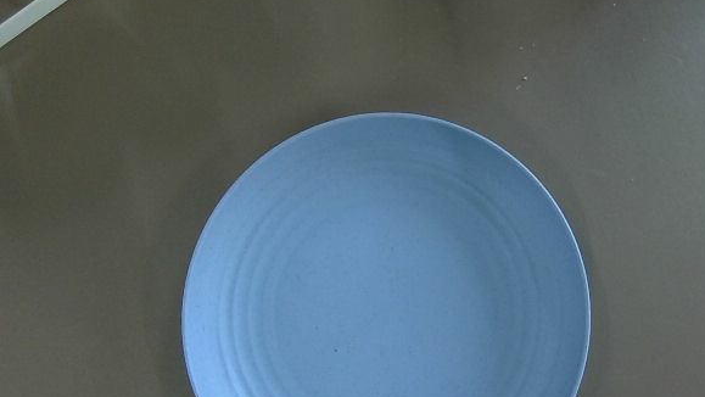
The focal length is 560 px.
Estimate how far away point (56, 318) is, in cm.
32.5
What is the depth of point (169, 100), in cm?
34.0
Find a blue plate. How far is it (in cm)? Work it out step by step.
Pixel: (385, 319)
Edge pixels: (183, 319), (588, 319)
Span in the image = 588 - 183 = 405 px
True span ≈ 23.2 cm
Distance from the camera = focal length · true span / span in the image = 560 · 23.2 / 405 = 32.1 cm
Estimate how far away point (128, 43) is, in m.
0.339
